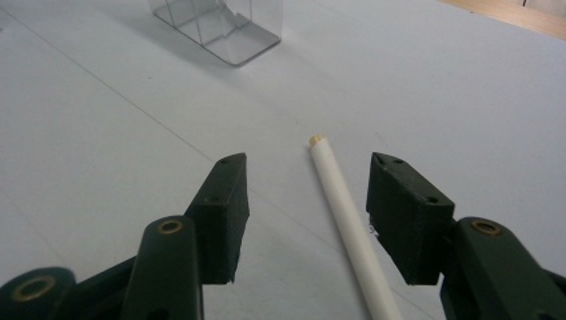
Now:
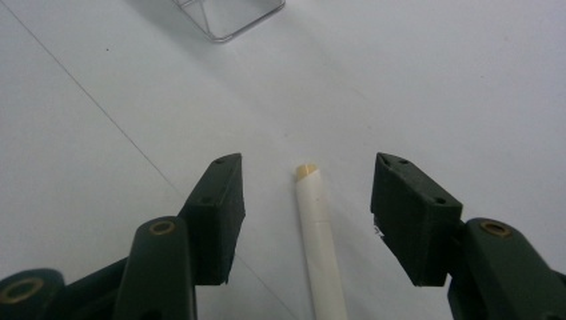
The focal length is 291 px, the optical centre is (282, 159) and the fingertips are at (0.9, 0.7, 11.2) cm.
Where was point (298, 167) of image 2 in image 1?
[310, 139]
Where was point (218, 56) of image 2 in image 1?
[236, 76]
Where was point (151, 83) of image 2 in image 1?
[187, 97]
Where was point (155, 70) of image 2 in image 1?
[189, 88]
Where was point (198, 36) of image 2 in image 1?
[219, 64]
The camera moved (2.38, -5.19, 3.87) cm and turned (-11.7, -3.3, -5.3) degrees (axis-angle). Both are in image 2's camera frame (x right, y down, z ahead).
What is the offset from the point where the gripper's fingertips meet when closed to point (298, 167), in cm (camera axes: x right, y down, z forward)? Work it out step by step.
In image 1: (310, 139)
Lens distortion: small
With the camera's turn undone = (310, 139) rotated by (11.7, 3.3, 5.3) degrees = (333, 81)
Disparity in y = 81 - 167 = -86 px
Pixels from centre = 81 - 159 = -78 px
Depth = (focal length · move down - pixels from centre · move ahead) / disparity = (291 · (-5.19) - (-78) · 3.87) / (-86) = (-1510.29 - (-301.86)) / (-86) = -1208.43 / (-86) = 14.1 cm
Right of the camera = (x - centre x) · depth / focal length = (298 - 282) · 14.1 / 291 = 0.8 cm
Down from the camera = (y - centre y) · depth / focal length = (167 - 159) · 14.1 / 291 = 0.4 cm
From the fingertips = (right, down, depth) - fingertips = (0.8, 0.4, 14.1) - (0.9, 0.7, 11.2) = (-0.1, -0.3, 2.9) cm
Would closing now pinch that exact spot? no
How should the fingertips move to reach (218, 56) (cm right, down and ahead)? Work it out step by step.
In image 1: (236, 76)
Lens distortion: small
With the camera's turn undone = (236, 76) rotated by (11.7, 3.3, 5.3) degrees = (261, 4)
Disparity in y = 4 - 56 = -52 px
Pixels from centre = 4 - 159 = -155 px
Depth = (focal length · move down - pixels from centre · move ahead) / disparity = (291 · (-5.19) - (-155) · 3.87) / (-52) = (-1510.29 - (-599.85)) / (-52) = -910.44 / (-52) = 17.5 cm
Right of the camera = (x - centre x) · depth / focal length = (218 - 282) · 17.5 / 291 = -3.8 cm
Down from the camera = (y - centre y) · depth / focal length = (56 - 159) · 17.5 / 291 = -6.2 cm
From the fingertips = (right, down, depth) - fingertips = (-3.8, -6.2, 17.5) - (0.9, 0.7, 11.2) = (-4.7, -6.9, 6.3) cm
Would closing now pinch that exact spot? no
